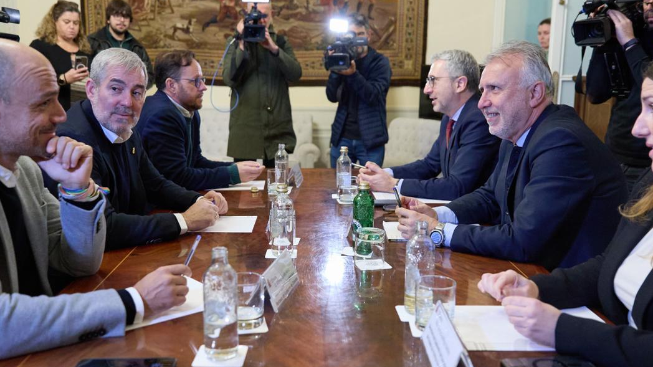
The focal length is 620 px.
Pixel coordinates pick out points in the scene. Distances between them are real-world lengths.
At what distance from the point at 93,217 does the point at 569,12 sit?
3.96 meters

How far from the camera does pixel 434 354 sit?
3.70ft

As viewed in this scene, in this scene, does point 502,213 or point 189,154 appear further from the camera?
point 189,154

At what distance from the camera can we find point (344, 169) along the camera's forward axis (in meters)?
2.97

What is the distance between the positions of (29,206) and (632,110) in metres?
2.69

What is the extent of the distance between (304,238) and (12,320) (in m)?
1.04

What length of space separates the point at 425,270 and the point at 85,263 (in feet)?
2.96

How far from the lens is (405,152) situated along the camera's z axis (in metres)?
5.82

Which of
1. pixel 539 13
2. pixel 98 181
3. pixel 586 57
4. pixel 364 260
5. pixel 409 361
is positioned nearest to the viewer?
pixel 409 361

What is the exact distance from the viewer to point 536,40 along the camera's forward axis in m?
5.87

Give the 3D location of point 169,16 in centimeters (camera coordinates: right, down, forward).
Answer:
(-152, -162, 605)

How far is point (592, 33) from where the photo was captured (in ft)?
9.87

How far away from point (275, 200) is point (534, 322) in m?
1.08

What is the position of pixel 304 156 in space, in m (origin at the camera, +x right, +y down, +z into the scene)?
(-0.20, -0.25, 5.73)

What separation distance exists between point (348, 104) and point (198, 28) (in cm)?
206

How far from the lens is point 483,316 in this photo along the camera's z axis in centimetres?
138

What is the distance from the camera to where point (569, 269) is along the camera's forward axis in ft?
5.19

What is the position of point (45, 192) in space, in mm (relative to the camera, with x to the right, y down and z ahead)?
(-797, 26, 1766)

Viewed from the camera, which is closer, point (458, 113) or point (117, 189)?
point (117, 189)

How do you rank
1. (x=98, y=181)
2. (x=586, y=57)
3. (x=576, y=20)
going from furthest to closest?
(x=586, y=57) → (x=576, y=20) → (x=98, y=181)

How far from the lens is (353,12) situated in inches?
236

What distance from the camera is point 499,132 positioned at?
2.28 m

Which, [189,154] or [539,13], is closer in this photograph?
[189,154]
